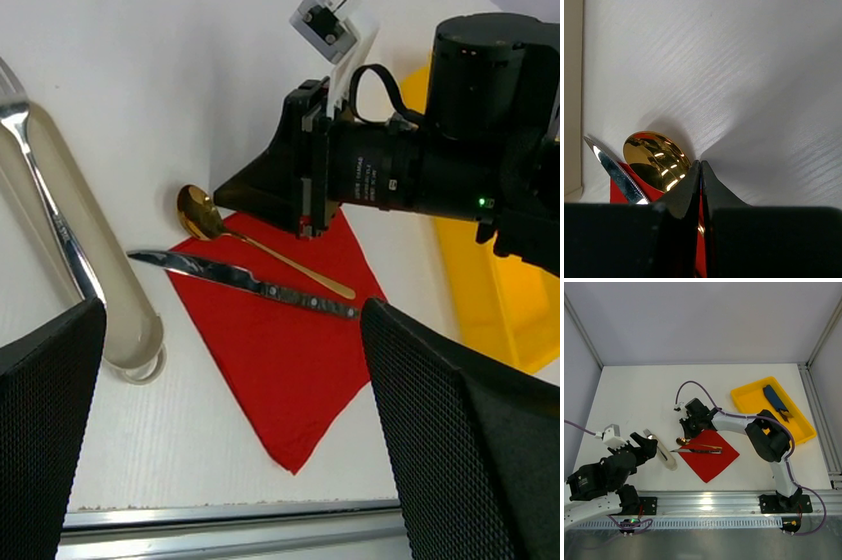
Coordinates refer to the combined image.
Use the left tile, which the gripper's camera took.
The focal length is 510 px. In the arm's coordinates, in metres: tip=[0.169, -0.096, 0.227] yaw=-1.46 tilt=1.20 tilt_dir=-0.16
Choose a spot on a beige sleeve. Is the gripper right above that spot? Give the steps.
Beige sleeve: pixel (107, 280)
Spot straight below the gripper: (46, 349)
Offset right in the picture ≈ 0.035 m
Offset up in the picture ≈ 0.047 m
Picture right, in the arm's axes = (cos(yaw), sin(yaw)) = (cos(-1.46), sin(-1.46)) = (0.111, -0.994)
Picture up, in the arm's axes = (-sin(yaw), cos(yaw)) = (0.994, 0.111)
Move = offset right × picture right + offset up × picture up = 0.035 × (0.111, -0.994) + 0.047 × (0.994, 0.111) = (0.051, -0.030) m
Goal = tip + move = (0.169, -0.096) + (0.051, -0.030) = (0.220, -0.126) m
Distance to move = √(0.051² + (-0.030)²) = 0.059 m
Lined up (within 0.02 m)? 0.059 ≥ 0.02, so no
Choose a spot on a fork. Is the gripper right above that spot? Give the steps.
Fork: pixel (49, 201)
Spot straight below the gripper: (46, 349)
Offset right in the picture ≈ -0.007 m
Offset up in the picture ≈ 0.096 m
Picture right, in the arm's axes = (cos(yaw), sin(yaw)) = (cos(-1.46), sin(-1.46)) = (0.111, -0.994)
Picture up, in the arm's axes = (-sin(yaw), cos(yaw)) = (0.994, 0.111)
Move = offset right × picture right + offset up × picture up = -0.007 × (0.111, -0.994) + 0.096 × (0.994, 0.111) = (0.095, 0.018) m
Goal = tip + move = (0.169, -0.096) + (0.095, 0.018) = (0.264, -0.078) m
Distance to move = √(0.095² + 0.018²) = 0.097 m
Lined up (within 0.02 m)? 0.097 ≥ 0.02, so no
